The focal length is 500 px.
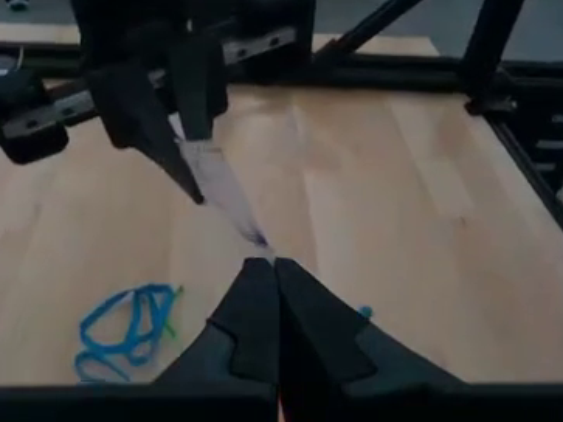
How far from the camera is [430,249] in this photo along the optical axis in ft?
1.574

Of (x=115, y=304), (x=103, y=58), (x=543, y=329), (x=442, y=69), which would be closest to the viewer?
(x=103, y=58)

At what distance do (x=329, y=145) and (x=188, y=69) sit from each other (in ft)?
1.182

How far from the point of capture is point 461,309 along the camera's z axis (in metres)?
0.430

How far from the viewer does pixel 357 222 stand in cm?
49.7

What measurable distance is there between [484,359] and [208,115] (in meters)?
0.288

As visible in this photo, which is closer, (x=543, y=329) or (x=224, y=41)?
(x=224, y=41)

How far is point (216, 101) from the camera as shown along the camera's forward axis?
0.266m

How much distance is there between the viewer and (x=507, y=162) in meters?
0.599

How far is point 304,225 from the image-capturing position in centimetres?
48.5

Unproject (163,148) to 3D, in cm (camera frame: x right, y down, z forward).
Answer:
(-5.6, -3.0, 23.3)

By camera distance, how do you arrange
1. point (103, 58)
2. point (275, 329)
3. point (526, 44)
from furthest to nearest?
point (526, 44) > point (103, 58) > point (275, 329)

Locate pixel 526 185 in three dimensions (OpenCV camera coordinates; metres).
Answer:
(0.263, -0.028, 0.568)

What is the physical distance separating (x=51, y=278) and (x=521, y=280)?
40.5 centimetres

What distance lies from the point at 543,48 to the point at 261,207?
2551 millimetres

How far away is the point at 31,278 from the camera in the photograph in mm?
402

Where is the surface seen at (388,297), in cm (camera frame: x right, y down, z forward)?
(8.7, 7.1, 43.1)

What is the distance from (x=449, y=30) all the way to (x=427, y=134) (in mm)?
2103

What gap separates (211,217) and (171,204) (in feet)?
0.147

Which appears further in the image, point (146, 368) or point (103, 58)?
point (146, 368)

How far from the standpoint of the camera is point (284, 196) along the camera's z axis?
513 millimetres

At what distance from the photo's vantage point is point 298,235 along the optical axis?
47.5 centimetres

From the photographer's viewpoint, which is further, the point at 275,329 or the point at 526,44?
the point at 526,44
